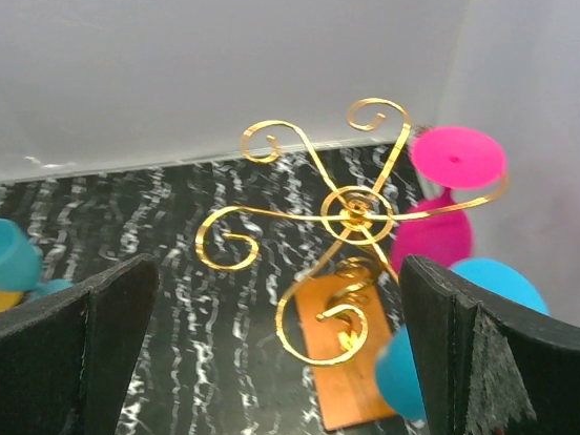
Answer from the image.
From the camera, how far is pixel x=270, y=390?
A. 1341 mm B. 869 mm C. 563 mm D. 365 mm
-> C.
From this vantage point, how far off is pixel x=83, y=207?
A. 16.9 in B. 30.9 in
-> B.
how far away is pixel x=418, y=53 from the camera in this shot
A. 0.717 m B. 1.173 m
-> A.
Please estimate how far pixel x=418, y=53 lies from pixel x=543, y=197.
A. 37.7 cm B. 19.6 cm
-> A.
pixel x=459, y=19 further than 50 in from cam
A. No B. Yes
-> A.
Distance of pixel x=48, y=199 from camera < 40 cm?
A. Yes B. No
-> B.
